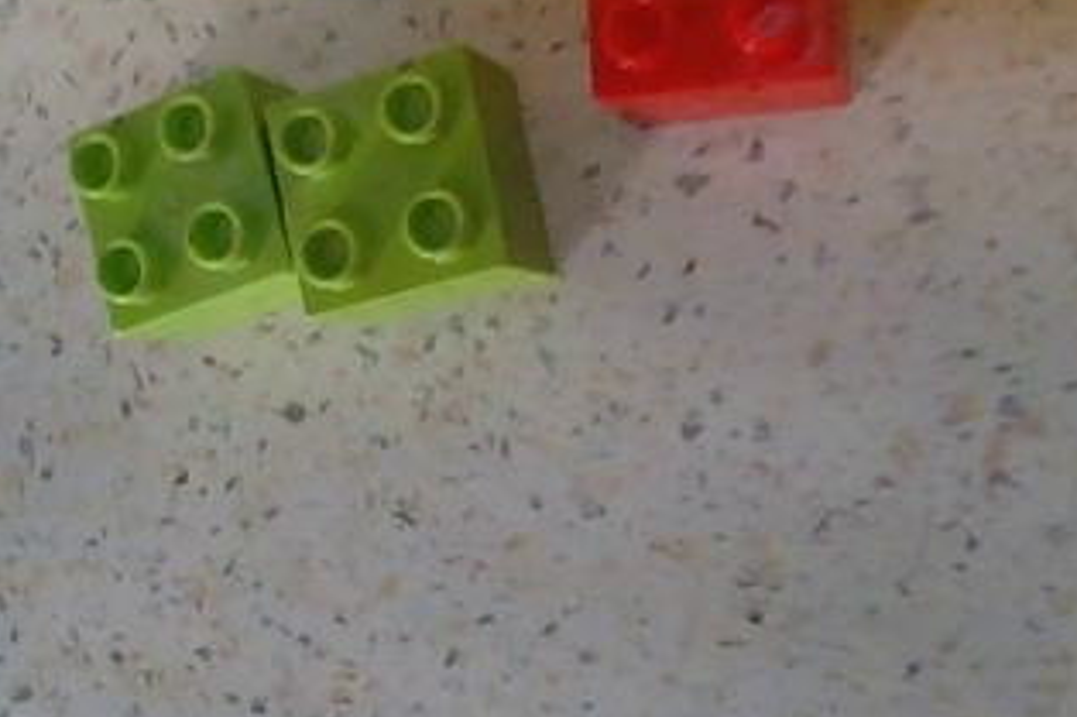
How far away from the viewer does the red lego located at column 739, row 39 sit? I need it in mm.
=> 165mm.
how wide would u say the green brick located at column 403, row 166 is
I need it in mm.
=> 34mm.
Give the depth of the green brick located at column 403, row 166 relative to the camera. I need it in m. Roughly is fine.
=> 0.18m.
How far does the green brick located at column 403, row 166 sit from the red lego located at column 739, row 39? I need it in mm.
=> 48mm.
